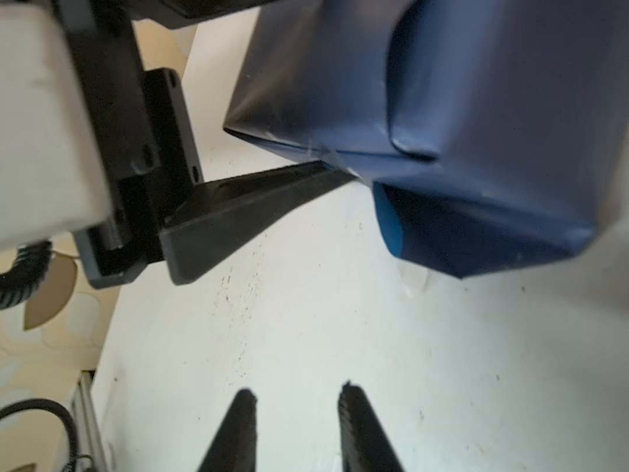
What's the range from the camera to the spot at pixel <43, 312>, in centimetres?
60.1 centimetres
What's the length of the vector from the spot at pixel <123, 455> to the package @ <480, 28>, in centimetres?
45.6 centimetres
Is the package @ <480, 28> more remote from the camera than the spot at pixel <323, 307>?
No
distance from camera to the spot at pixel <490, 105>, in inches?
3.2 inches
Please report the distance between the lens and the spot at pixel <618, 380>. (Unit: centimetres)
11.1 centimetres
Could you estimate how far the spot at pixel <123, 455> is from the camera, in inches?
15.6 inches
